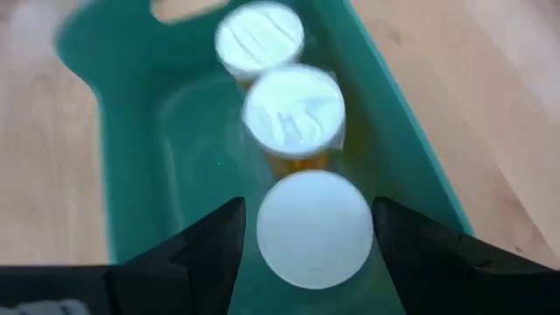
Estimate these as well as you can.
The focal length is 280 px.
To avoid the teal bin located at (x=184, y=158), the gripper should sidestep right.
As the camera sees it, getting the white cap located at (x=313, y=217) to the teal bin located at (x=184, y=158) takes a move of 8.1 cm left, 2.2 cm up and 9.1 cm forward.
